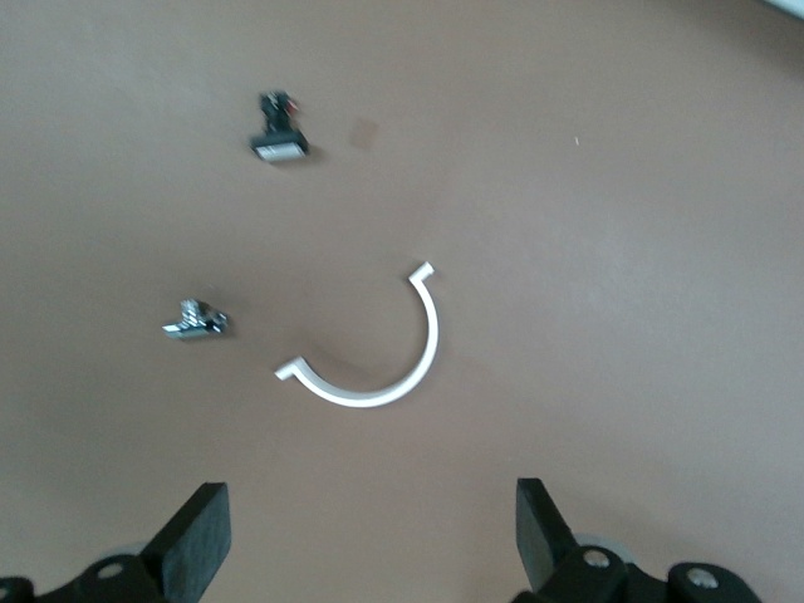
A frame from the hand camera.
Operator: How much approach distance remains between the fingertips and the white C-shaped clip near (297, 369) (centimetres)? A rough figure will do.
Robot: 34 cm
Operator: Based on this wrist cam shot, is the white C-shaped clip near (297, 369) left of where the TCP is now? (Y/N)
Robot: Y
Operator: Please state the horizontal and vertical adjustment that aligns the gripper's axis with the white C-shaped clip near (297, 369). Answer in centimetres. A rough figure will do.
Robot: left: 10 cm, down: 3 cm
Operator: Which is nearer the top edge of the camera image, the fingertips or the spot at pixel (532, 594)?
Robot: the fingertips
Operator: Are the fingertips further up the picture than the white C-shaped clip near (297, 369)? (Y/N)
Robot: N
